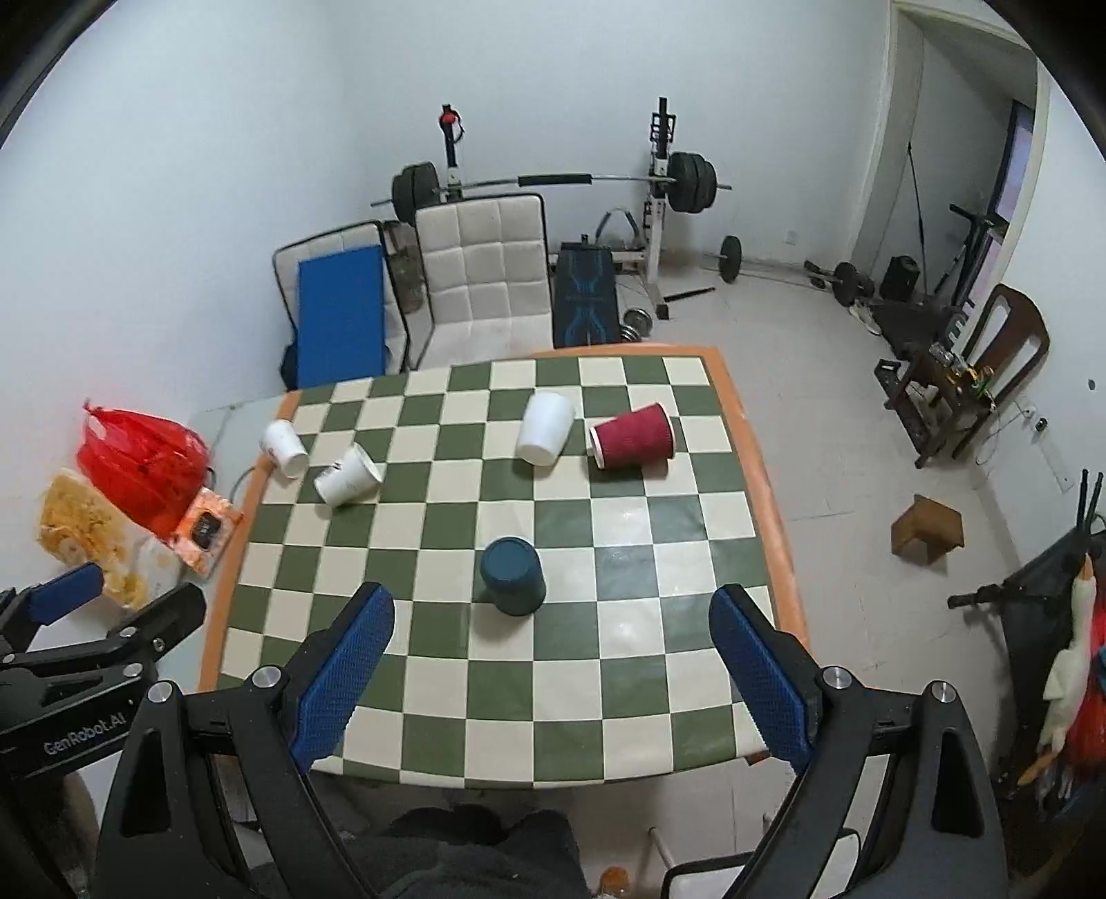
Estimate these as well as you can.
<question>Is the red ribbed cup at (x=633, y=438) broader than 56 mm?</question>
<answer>Yes</answer>
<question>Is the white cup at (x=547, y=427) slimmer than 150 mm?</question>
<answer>Yes</answer>
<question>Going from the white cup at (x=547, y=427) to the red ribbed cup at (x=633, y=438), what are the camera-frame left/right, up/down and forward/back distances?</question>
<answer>127 mm to the right, 17 mm down, 30 mm back</answer>
